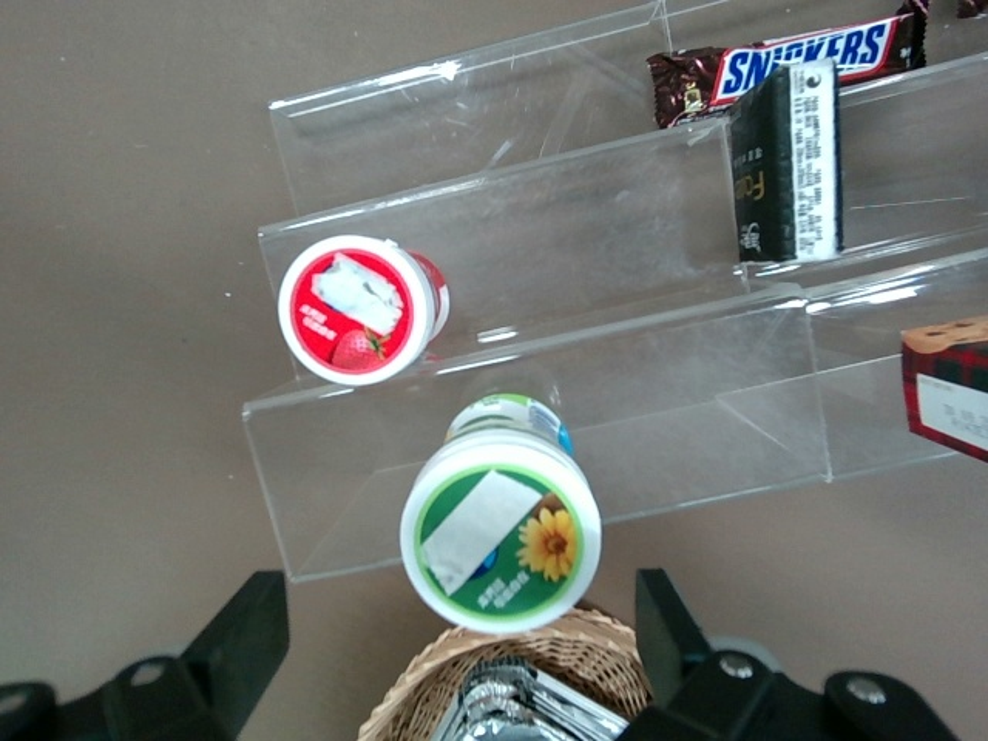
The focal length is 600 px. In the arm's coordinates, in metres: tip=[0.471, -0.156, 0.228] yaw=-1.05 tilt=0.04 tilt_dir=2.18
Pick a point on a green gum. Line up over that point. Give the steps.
Green gum: pixel (496, 531)
Where the gripper would land: (465, 568)
Error right in the picture: about 0.008 m
Error up in the picture: about 0.010 m
Picture right, in the arm's axes = (cos(yaw), sin(yaw)) = (cos(-1.05), sin(-1.05)) = (0.498, -0.867)
Picture up, in the arm's axes = (-sin(yaw), cos(yaw)) = (0.867, 0.498)
Move = error right * picture right + error up * picture up = 0.008 * (0.498, -0.867) + 0.010 * (0.867, 0.498) = (0.013, -0.002) m
New position = tip + move = (0.471, -0.156) + (0.013, -0.002) = (0.484, -0.158) m
Length of the move = sqrt(0.013^2 + (-0.002)^2) = 0.013 m
Already lined up (within 0.02 m)? 0.013 < 0.02, so yes
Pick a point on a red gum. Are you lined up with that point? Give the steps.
Red gum: pixel (352, 306)
Where the gripper would land: (465, 568)
Error right in the picture: about -0.045 m
Error up in the picture: about 0.068 m
Picture right, in the arm's axes = (cos(yaw), sin(yaw)) = (cos(-1.05), sin(-1.05)) = (0.498, -0.867)
Picture up, in the arm's axes = (-sin(yaw), cos(yaw)) = (0.867, 0.498)
Move = error right * picture right + error up * picture up = -0.045 * (0.498, -0.867) + 0.068 * (0.867, 0.498) = (0.037, 0.073) m
New position = tip + move = (0.471, -0.156) + (0.037, 0.073) = (0.508, -0.083) m
Length of the move = sqrt(0.037^2 + 0.073^2) = 0.082 m
Lined up (within 0.02 m)? 0.082 >= 0.02, so no
